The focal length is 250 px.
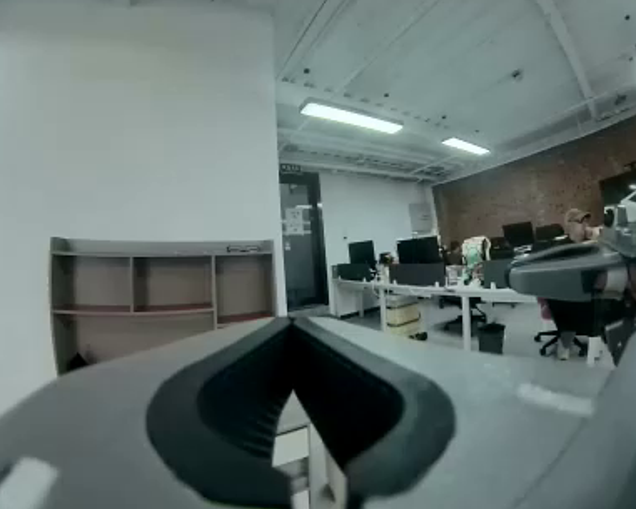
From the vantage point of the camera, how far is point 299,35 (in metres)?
1.443

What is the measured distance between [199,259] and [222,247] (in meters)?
0.115

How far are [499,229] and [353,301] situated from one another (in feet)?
10.239

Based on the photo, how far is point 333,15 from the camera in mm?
1283

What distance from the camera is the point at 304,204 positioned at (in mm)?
4081

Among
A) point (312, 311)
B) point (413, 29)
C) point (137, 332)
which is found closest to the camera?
point (137, 332)

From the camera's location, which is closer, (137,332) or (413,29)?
(137,332)

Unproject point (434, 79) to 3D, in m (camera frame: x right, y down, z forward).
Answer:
(1.288, -1.744, 2.123)

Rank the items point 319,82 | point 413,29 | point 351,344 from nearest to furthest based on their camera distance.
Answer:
point 351,344
point 413,29
point 319,82

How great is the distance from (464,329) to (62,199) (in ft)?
10.036

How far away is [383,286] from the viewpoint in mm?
3217

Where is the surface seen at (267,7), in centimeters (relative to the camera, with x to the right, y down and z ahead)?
(-29.5, -162.2, 114.1)

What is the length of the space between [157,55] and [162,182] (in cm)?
71.0

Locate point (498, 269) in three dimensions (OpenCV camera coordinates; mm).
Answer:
(1536, 188, 1996)

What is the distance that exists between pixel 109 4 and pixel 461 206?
6.104 m

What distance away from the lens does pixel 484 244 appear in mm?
3195

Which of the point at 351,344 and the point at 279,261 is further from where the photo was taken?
the point at 279,261

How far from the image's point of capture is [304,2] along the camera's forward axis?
114.2 cm

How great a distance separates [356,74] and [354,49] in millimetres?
299

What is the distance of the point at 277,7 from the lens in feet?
3.797

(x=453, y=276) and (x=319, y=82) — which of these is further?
(x=453, y=276)

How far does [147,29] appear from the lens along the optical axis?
808 mm

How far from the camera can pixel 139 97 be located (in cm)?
83.5
